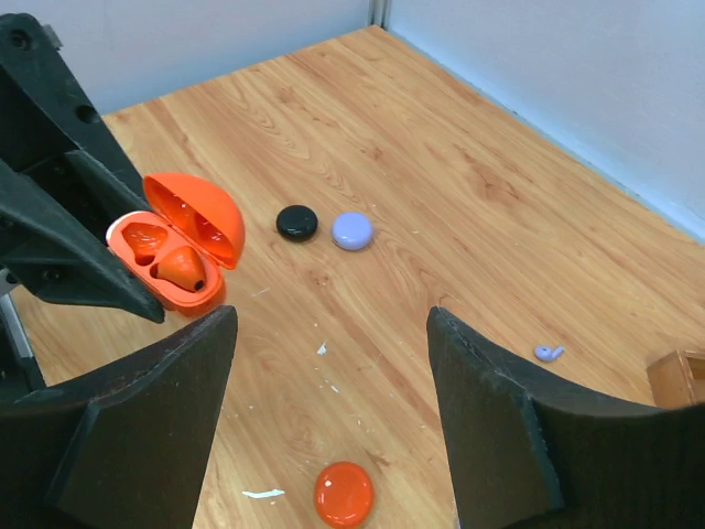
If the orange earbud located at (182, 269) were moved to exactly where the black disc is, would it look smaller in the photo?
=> yes
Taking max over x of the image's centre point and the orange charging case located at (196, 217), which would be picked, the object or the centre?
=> the centre
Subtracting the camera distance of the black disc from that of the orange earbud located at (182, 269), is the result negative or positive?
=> negative
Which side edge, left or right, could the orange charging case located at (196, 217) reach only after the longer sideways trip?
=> right
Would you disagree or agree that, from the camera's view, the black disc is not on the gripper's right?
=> agree
